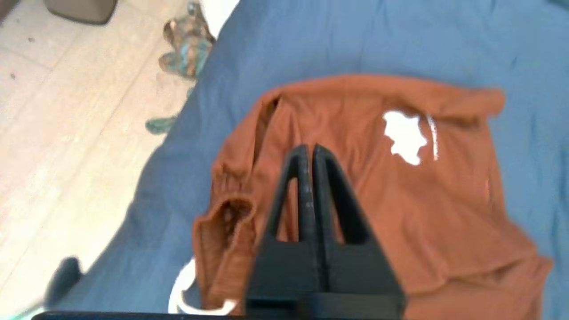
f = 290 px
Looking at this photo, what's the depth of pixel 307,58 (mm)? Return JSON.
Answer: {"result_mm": 376}
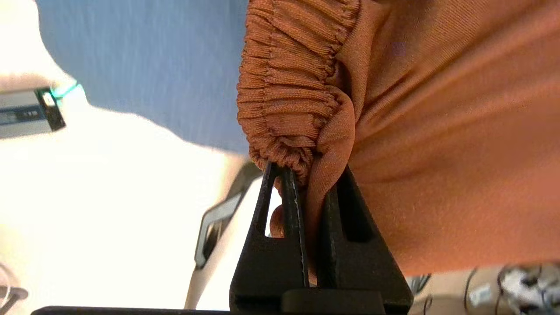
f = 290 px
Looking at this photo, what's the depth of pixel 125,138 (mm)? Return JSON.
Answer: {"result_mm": 737}
